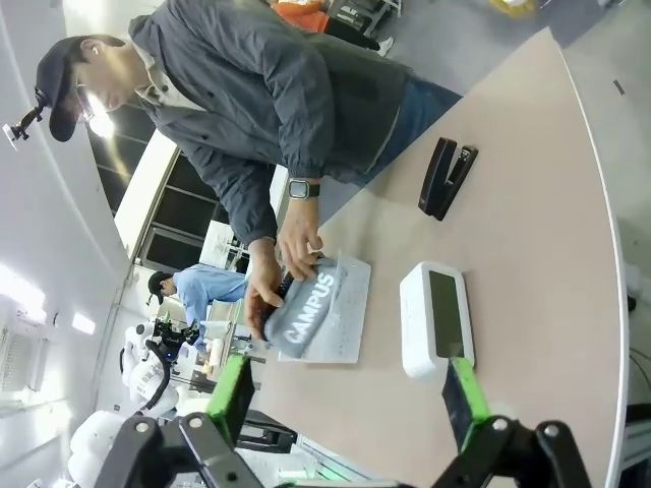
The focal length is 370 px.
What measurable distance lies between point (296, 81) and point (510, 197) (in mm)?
399

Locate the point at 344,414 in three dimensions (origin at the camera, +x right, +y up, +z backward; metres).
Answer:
(0.032, -0.293, -0.623)

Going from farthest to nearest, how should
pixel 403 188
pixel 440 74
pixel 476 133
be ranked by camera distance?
pixel 440 74, pixel 403 188, pixel 476 133

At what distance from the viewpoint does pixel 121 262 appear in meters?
4.82

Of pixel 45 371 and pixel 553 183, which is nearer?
pixel 553 183

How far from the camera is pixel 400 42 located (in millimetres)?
3444

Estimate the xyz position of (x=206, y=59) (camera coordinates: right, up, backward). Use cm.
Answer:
(-24.7, 39.8, -66.4)

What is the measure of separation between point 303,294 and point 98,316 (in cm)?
460.8

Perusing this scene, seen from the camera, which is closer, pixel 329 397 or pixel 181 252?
pixel 329 397

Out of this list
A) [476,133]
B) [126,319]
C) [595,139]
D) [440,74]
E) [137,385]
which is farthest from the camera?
[126,319]

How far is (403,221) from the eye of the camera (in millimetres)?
650

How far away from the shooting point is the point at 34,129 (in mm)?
1771

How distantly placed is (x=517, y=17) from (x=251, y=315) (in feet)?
6.47

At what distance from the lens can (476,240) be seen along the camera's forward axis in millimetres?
444

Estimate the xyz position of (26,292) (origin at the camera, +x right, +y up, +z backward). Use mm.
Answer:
(-2339, -315, -2192)

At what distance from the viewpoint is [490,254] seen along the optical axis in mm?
412

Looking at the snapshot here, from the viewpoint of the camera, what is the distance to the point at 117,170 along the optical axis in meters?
5.05

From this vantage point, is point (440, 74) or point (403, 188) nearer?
point (403, 188)

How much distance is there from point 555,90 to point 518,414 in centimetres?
37.3

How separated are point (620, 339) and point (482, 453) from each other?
0.814ft

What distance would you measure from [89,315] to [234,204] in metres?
4.04

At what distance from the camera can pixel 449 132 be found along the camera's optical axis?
580 millimetres

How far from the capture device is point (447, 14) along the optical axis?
2588 mm
